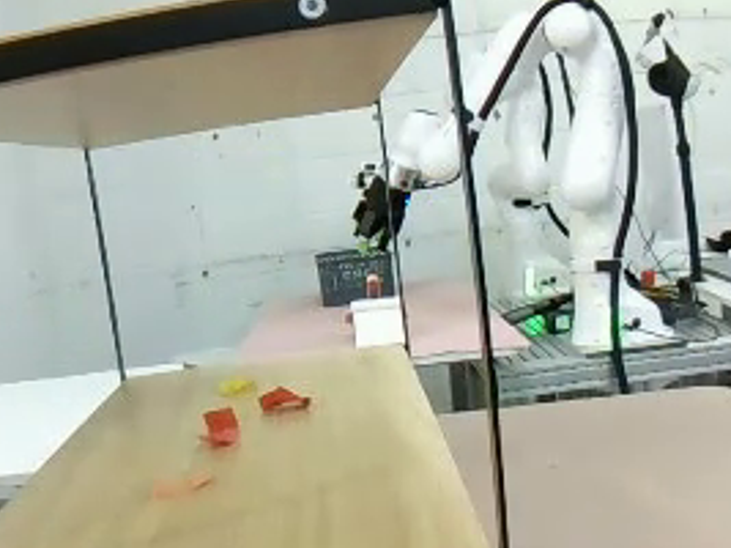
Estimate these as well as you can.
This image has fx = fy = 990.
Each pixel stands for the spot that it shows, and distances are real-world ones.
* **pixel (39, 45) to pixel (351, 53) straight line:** 11 cm.
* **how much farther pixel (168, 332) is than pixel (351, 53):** 317 cm.
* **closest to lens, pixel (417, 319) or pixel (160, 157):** Pixel (417, 319).
